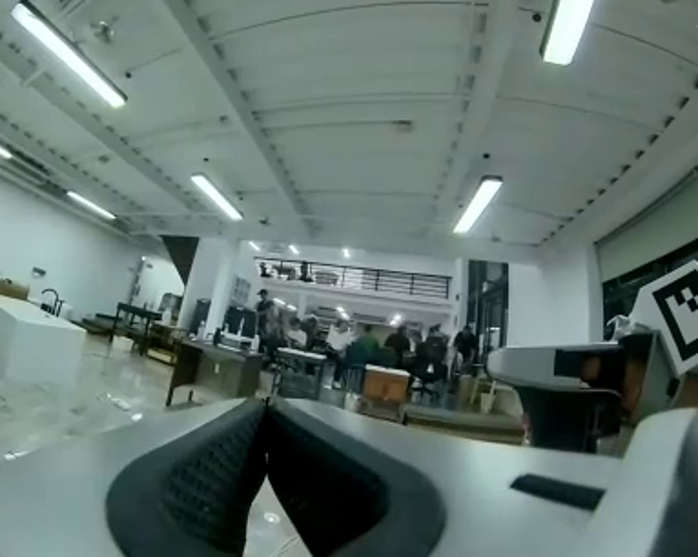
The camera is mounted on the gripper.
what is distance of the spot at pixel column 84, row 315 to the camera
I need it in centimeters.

348.7cm

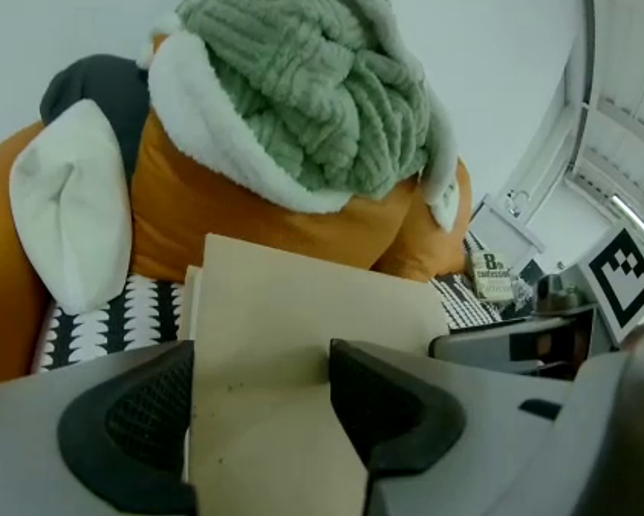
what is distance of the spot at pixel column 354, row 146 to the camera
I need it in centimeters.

23.8cm

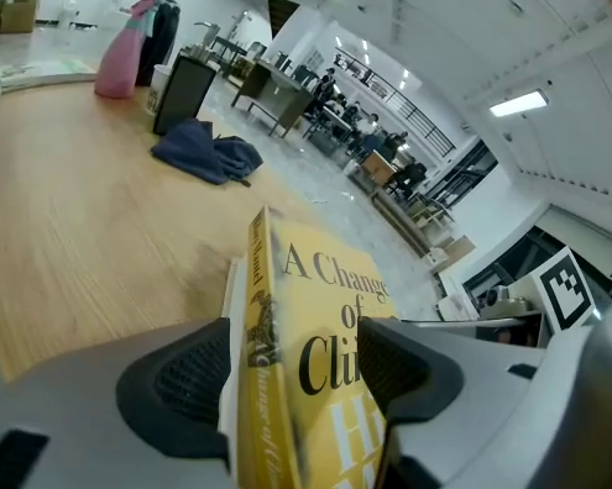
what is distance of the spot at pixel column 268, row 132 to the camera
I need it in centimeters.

218.7cm

